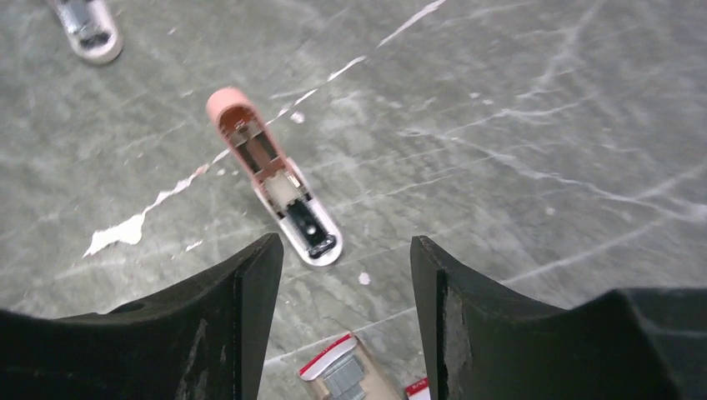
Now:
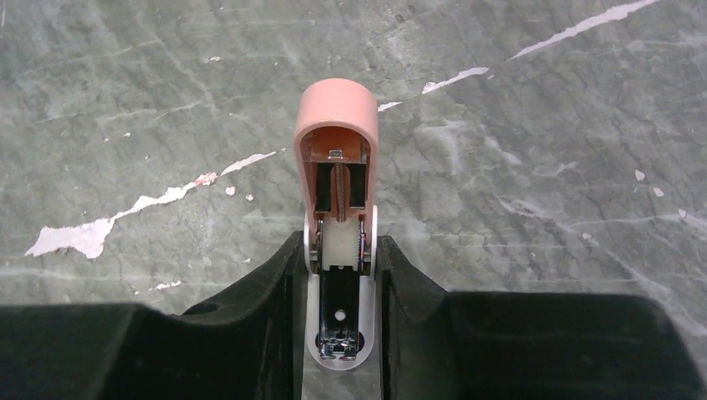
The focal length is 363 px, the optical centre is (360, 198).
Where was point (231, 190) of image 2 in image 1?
[221, 172]
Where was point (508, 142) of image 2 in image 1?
[390, 96]
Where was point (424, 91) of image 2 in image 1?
[329, 79]
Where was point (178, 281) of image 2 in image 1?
[200, 241]
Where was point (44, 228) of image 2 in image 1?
[95, 233]
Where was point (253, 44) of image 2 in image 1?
[212, 78]
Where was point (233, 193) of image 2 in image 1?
[223, 173]
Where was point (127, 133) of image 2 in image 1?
[140, 154]
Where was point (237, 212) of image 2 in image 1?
[229, 184]
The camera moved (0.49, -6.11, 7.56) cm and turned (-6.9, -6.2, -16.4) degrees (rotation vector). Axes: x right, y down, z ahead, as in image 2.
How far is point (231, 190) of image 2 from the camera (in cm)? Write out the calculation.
Match in image 1: (221, 172)
Lens distortion: small
Without the rotation = (221, 172) rotated by (6.9, 6.2, 16.4) degrees = (280, 97)
Shift in y = 97 − 190 = -93 px
Pixels from centre = 97 − 198 = -101 px
Depth = (focal length × move down − pixels from centre × move ahead) ÷ shift = (363 × (-6.11) − (-101) × 7.56) ÷ (-93) = (-2217.93 − (-763.56)) ÷ (-93) = -1454.37 ÷ (-93) = 15.6 cm
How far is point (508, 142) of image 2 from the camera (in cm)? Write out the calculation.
Match in image 1: (390, 96)
Lens distortion: small
Without the rotation = (390, 96) rotated by (6.9, 6.2, 16.4) degrees = (468, 64)
Shift in y = 64 − 142 = -78 px
Pixels from centre = 64 − 198 = -134 px
Depth = (focal length × move down − pixels from centre × move ahead) ÷ shift = (363 × (-6.11) − (-134) × 7.56) ÷ (-78) = (-2217.93 − (-1013.04)) ÷ (-78) = -1204.89 ÷ (-78) = 15.4 cm
